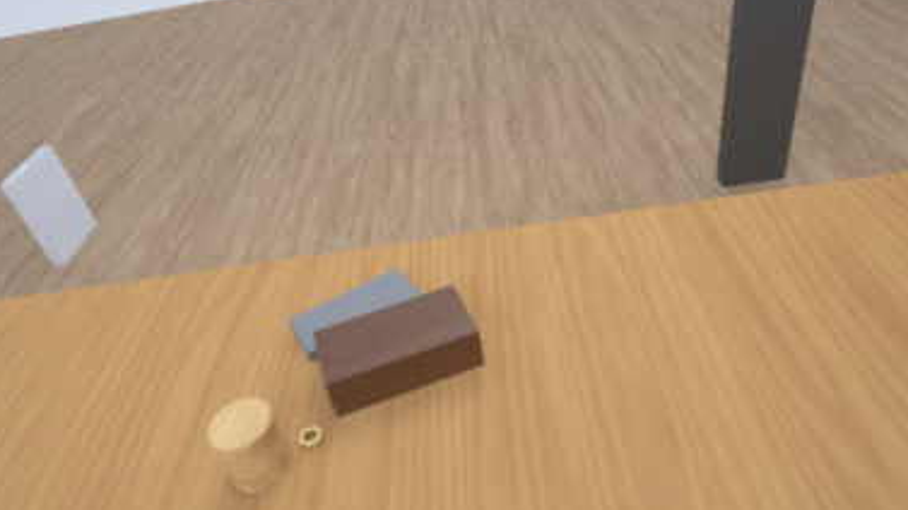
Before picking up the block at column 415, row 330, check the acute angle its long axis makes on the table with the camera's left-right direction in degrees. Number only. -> 19
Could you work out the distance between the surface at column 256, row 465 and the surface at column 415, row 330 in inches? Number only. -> 4
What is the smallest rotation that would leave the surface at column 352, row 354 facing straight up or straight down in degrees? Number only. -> 0
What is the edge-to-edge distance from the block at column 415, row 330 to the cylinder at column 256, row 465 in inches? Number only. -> 1
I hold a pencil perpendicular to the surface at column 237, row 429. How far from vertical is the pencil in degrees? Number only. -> 0
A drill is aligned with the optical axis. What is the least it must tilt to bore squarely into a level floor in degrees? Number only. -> 54
